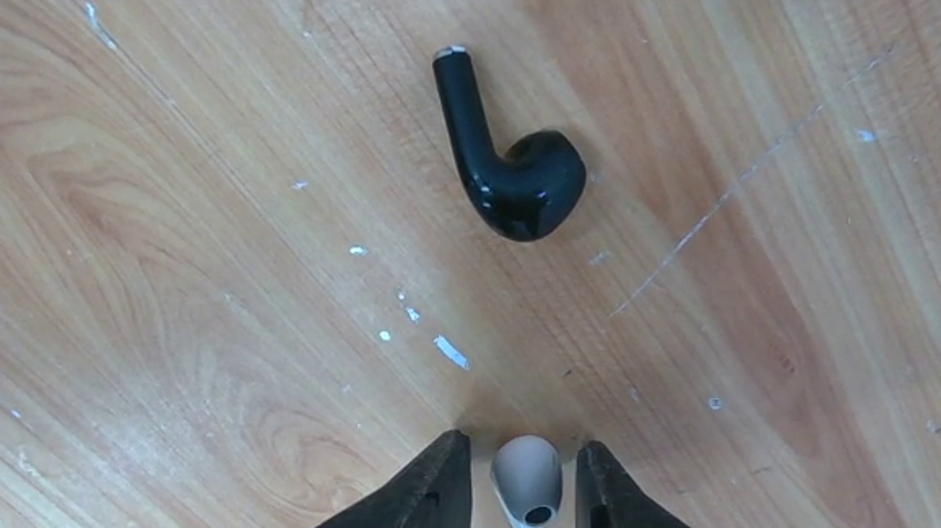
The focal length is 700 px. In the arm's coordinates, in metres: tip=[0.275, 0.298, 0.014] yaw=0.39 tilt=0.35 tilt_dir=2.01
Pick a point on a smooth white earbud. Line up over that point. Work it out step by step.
Smooth white earbud: pixel (524, 471)
Where the gripper would land: (521, 447)
Offset right in the picture ~ 0.001 m
Offset up in the picture ~ -0.004 m
Picture right, in the arm's axes = (cos(yaw), sin(yaw)) = (cos(0.39), sin(0.39)) = (0.925, 0.380)
Picture up, in the arm's axes = (-sin(yaw), cos(yaw)) = (-0.380, 0.925)
Move = offset right * picture right + offset up * picture up = 0.001 * (0.925, 0.380) + (-0.004) * (-0.380, 0.925) = (0.002, -0.003) m
Goal = tip + move = (0.275, 0.298) + (0.002, -0.003) = (0.277, 0.295) m
Distance to move = sqrt(0.002**2 + (-0.003)**2) = 0.004 m
Lined up already (within 0.02 m)? 0.004 < 0.02, so yes
